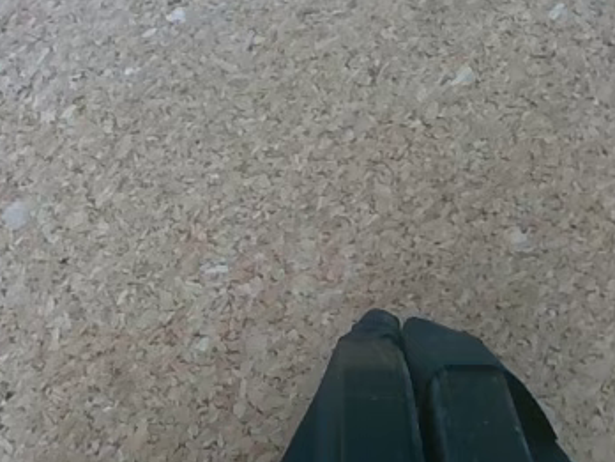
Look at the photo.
The surface at column 119, row 381 lies at roughly 10.8 cm from the camera.
The camera sees the surface at column 538, row 227 at a depth of 11.3 cm.
The range from the camera to the surface at column 423, row 331 is 9.4 cm.
The surface at column 389, row 110 appears at a camera distance of 12.9 cm.
